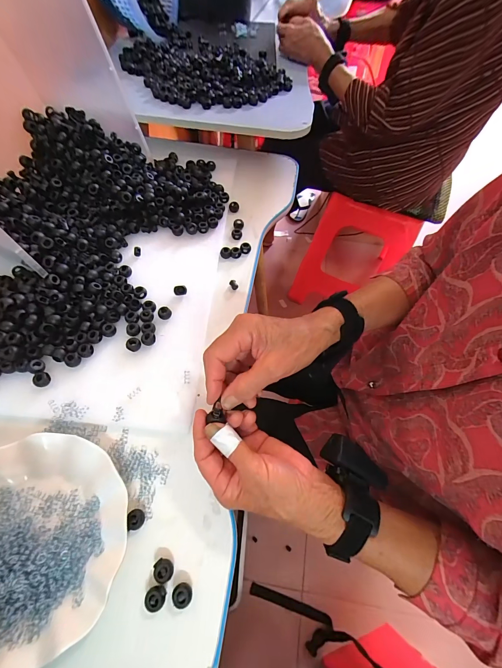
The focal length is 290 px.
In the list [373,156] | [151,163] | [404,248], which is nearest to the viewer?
[151,163]

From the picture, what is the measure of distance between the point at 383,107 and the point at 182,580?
0.827m

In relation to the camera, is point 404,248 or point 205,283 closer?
point 205,283

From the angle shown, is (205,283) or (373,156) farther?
(373,156)

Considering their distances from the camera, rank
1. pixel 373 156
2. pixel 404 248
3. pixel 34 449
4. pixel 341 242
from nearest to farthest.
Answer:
pixel 34 449 → pixel 373 156 → pixel 404 248 → pixel 341 242

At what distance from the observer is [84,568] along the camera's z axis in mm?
269

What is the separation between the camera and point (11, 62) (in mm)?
439

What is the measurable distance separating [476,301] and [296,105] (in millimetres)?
605

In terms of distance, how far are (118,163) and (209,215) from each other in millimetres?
173

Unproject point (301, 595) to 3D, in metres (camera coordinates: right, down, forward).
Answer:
(0.137, 0.702, 0.787)

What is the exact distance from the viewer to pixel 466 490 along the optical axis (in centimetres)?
21.6

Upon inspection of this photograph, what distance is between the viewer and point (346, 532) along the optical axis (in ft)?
0.858

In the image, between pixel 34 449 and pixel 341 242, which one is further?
pixel 341 242

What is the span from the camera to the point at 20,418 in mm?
340

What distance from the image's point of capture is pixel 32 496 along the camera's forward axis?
0.989ft

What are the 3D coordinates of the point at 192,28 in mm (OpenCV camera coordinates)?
(-149, -781, 748)

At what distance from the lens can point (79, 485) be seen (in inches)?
12.07

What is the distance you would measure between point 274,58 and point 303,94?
0.392ft

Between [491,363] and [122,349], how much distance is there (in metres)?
0.376

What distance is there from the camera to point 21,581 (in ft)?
0.831

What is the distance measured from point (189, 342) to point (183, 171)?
334 mm

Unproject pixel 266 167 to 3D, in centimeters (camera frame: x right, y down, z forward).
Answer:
(3.2, -34.0, 59.5)

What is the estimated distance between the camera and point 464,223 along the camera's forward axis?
0.320m
